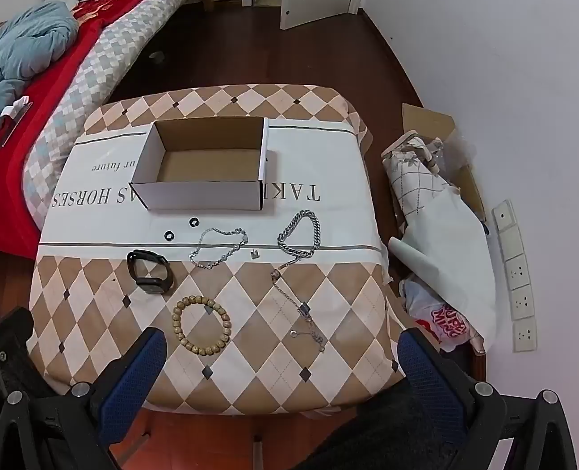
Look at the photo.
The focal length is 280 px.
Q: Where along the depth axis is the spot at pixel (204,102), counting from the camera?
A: Estimated at 48.3 cm.
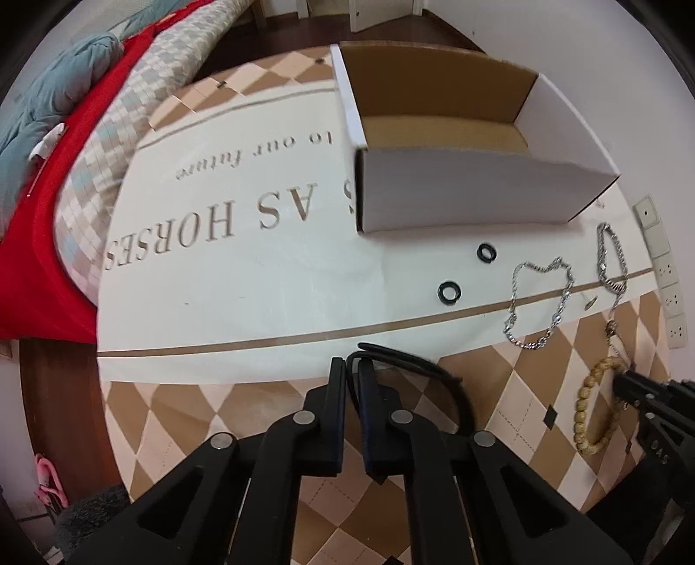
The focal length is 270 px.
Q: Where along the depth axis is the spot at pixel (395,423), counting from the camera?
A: Estimated at 7.6 cm.
